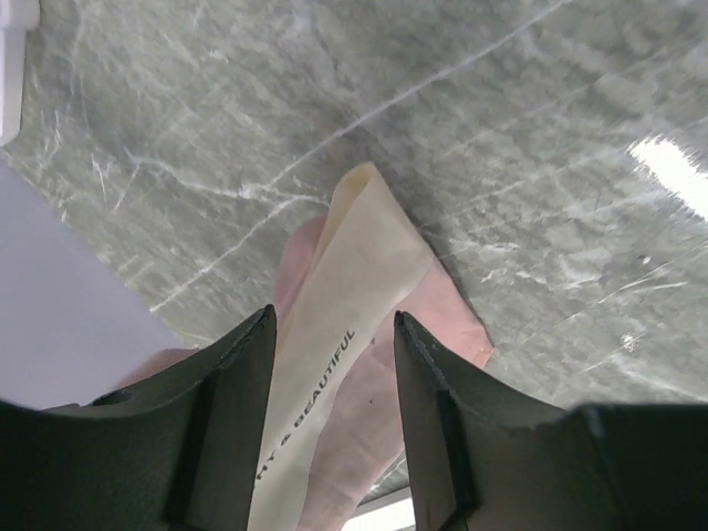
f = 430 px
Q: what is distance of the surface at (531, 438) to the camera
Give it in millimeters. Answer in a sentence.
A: The camera sees the surface at (531, 438) at a depth of 44 millimeters.
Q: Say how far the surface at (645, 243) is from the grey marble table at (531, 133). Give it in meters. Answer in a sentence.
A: The distance separating the surface at (645, 243) and the grey marble table at (531, 133) is roughly 0.086 meters.
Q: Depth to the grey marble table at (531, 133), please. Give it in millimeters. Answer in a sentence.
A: The distance between the lens and the grey marble table at (531, 133) is 234 millimeters.
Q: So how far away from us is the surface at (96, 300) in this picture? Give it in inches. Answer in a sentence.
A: Along the camera's viewing axis, the surface at (96, 300) is 20.6 inches out.
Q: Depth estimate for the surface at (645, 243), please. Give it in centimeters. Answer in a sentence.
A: Along the camera's viewing axis, the surface at (645, 243) is 23.2 centimeters out.
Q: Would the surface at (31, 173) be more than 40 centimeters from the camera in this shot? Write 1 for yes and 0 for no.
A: 1
